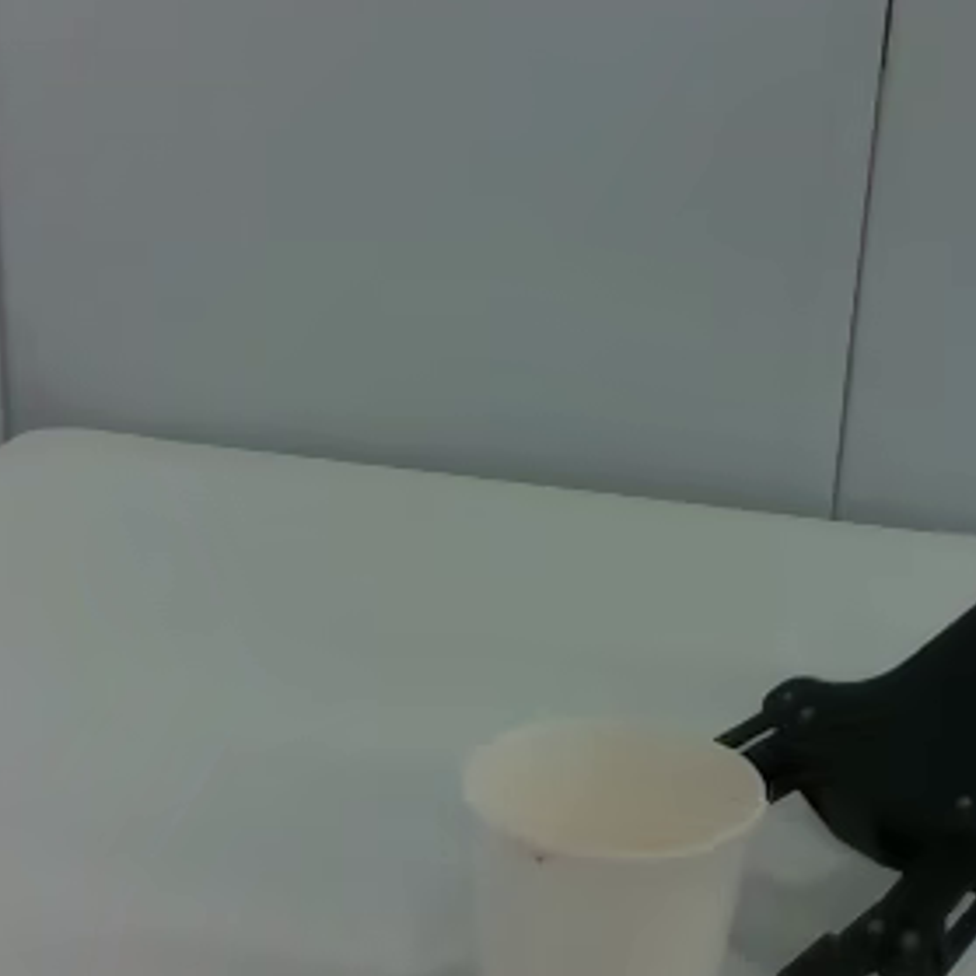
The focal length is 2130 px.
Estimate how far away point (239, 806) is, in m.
0.651
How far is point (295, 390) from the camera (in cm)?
95.2
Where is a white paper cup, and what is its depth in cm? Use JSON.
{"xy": [564, 963], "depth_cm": 47.9}
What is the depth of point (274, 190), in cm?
91.5
